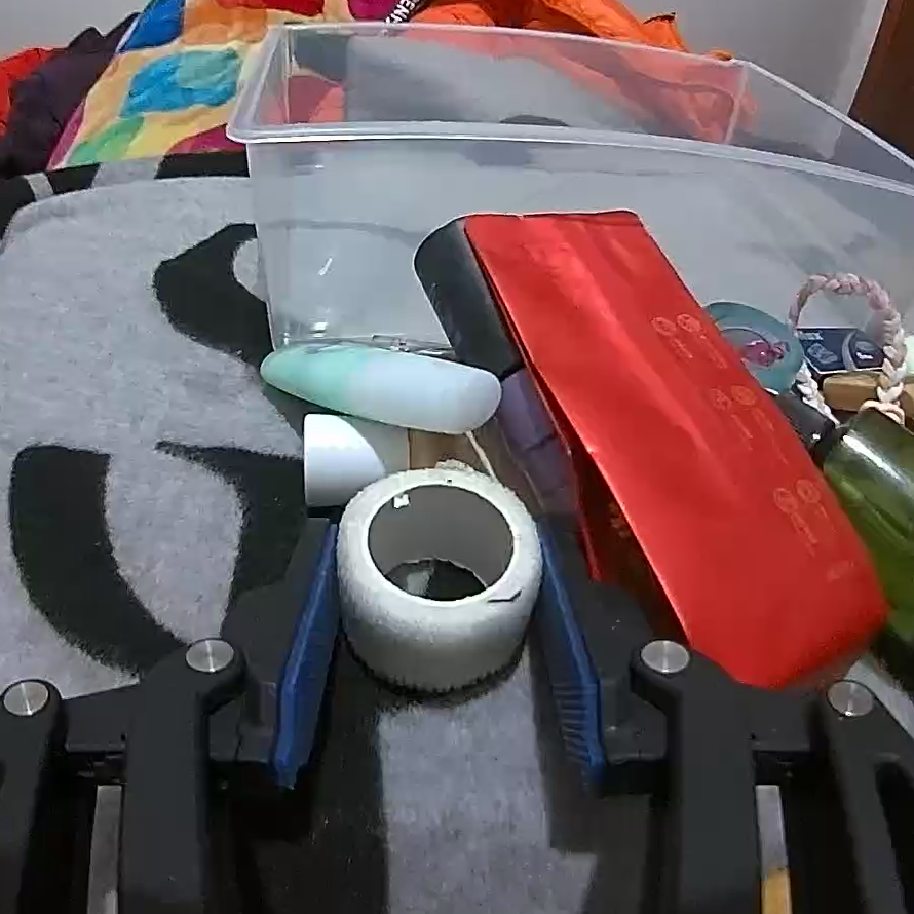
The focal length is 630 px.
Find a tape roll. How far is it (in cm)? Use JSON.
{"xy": [448, 513], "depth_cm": 12.1}
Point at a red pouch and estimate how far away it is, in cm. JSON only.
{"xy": [676, 440], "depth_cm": 10.5}
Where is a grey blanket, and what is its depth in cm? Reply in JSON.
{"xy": [60, 500], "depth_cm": 13.5}
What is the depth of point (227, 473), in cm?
14.9
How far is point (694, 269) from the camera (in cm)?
18.9
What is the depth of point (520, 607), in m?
0.10
